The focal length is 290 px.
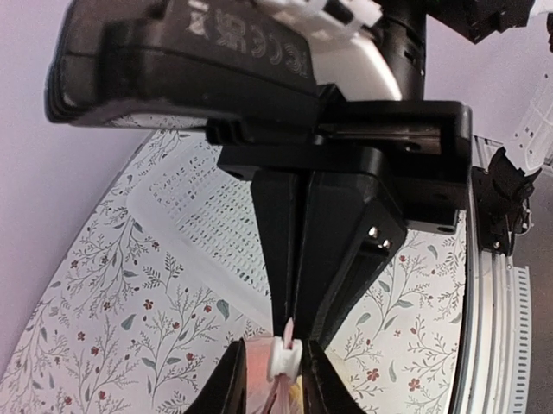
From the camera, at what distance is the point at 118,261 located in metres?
0.466

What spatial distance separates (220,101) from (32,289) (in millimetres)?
618

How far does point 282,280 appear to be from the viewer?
101mm

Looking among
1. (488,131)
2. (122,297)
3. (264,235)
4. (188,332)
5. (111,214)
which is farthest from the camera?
(488,131)

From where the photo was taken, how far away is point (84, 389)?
0.333 m

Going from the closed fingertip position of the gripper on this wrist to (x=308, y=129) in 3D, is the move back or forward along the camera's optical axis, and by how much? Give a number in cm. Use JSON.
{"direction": "back", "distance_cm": 2.7}

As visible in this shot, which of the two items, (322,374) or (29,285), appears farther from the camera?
(29,285)

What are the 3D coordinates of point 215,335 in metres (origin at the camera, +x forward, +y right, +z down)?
(0.387, -0.083, 0.190)

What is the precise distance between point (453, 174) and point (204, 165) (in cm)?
47.2

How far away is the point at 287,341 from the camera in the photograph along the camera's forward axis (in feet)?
0.308

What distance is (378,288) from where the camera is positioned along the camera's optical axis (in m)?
0.409

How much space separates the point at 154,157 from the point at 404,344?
60.2 cm

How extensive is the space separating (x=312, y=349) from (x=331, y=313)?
30 millimetres

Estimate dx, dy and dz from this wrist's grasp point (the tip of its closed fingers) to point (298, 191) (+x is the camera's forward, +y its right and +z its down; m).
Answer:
(0.006, 0.008, -0.056)

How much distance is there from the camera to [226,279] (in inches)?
17.21

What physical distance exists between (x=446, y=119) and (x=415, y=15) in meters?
0.079

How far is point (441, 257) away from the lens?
42.6 cm

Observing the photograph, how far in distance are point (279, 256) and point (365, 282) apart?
0.044 metres

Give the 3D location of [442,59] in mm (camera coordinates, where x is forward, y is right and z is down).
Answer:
(481, 343, -293)

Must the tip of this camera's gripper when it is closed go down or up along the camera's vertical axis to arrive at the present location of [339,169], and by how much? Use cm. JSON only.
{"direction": "up", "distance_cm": 6.2}

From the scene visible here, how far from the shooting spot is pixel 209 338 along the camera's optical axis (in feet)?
1.263

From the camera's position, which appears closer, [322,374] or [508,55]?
[322,374]

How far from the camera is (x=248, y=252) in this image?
460mm

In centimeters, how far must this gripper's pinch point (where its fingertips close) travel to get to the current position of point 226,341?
32.9

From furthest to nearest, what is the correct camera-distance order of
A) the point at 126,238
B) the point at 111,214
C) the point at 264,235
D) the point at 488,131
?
the point at 488,131 > the point at 111,214 > the point at 126,238 > the point at 264,235

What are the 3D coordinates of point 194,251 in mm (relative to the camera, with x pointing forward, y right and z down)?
(469, -130, 79)

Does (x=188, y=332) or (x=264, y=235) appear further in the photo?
(x=188, y=332)
